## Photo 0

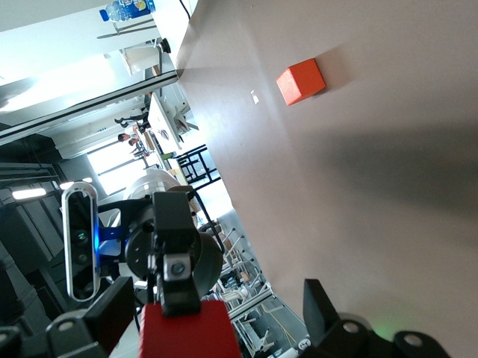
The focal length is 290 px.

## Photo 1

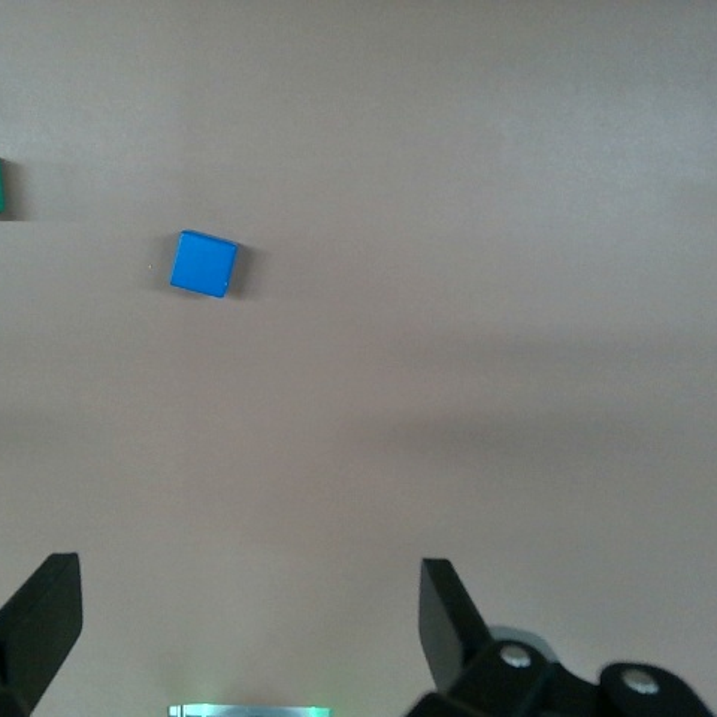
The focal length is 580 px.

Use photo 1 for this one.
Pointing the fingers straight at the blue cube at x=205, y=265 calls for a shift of 2.5 in left and 4.1 in up.
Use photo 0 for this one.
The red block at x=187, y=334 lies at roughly 5.4 in from the camera.
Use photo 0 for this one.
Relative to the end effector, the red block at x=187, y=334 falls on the left.
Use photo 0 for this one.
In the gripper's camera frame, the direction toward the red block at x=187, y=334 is down.
